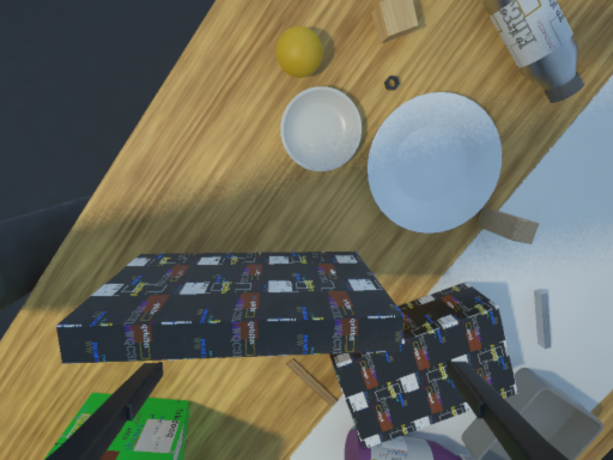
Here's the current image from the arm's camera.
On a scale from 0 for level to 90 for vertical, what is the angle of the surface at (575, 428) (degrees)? 90 degrees
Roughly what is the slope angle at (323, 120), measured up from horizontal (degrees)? 0 degrees
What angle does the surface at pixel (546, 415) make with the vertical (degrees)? 90 degrees
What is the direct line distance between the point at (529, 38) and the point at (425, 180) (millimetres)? 154 millimetres
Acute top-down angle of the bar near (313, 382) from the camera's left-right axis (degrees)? 49 degrees
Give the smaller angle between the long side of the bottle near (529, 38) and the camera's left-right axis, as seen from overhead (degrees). 52 degrees
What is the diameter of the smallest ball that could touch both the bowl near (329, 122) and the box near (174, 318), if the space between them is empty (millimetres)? 90 millimetres
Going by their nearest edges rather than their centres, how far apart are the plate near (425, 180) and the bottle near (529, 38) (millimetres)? 49 millimetres
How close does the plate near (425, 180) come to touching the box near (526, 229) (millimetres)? 9 millimetres
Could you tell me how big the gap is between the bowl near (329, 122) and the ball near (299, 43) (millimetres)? 11 millimetres
